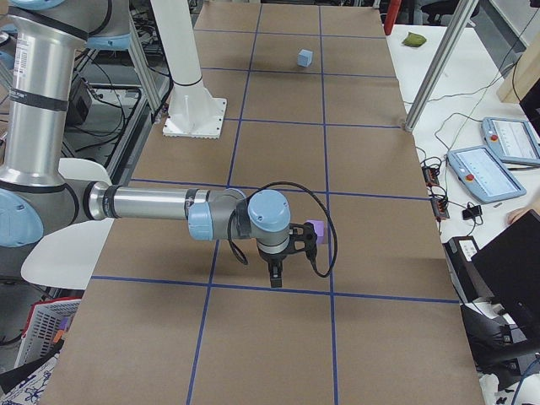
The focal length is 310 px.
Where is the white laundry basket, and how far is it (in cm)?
(48, 321), 165.1 cm
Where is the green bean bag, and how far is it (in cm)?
(414, 40), 203.6 cm
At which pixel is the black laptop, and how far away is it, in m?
(509, 265), 0.873 m
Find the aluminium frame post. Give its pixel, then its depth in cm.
(462, 14), 101.9 cm
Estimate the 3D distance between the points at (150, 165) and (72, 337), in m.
0.673
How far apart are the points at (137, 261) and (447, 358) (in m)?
1.007
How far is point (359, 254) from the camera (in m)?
1.082
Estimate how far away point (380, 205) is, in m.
1.199
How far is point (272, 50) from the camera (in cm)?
182.2
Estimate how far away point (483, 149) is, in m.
1.473
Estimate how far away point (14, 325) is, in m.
1.634
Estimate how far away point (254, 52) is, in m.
1.801
